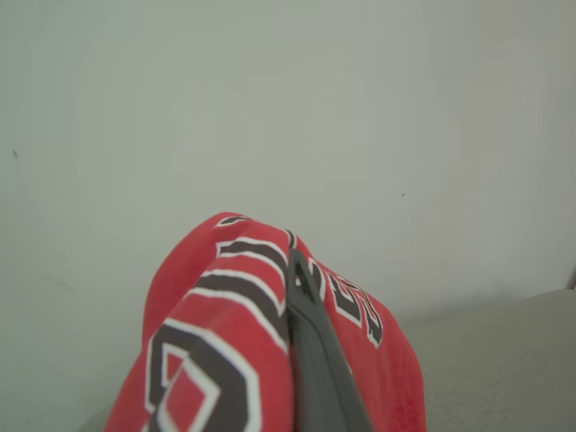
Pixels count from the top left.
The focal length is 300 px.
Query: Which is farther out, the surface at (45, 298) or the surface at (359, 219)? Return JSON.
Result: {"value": "surface at (359, 219)"}
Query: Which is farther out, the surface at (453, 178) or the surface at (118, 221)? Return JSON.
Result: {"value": "surface at (453, 178)"}
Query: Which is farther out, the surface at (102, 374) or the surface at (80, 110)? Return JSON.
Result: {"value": "surface at (102, 374)"}
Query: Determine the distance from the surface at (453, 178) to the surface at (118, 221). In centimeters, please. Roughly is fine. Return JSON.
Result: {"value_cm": 52}
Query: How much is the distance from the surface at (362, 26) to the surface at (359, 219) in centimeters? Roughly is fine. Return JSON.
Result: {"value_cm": 26}
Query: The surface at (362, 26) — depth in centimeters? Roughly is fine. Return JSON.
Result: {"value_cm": 39}
